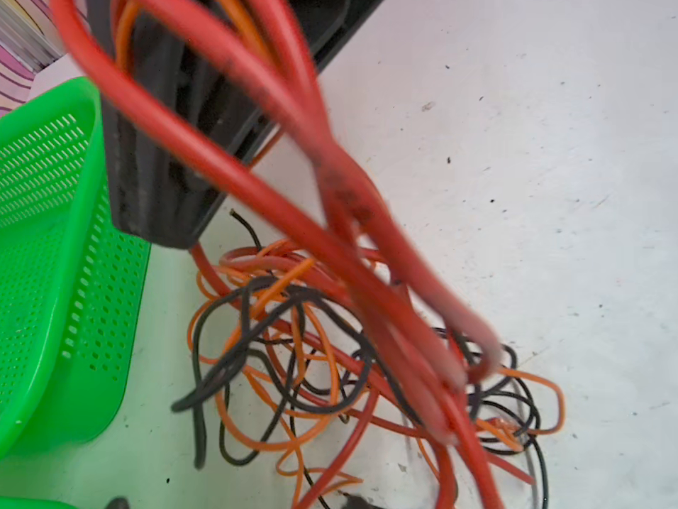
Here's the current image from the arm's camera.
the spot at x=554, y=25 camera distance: 12.0 inches.
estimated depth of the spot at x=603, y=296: 9.2 inches.
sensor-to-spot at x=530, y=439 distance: 8.6 inches.
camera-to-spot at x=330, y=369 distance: 10.2 inches.
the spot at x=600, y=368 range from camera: 8.8 inches.
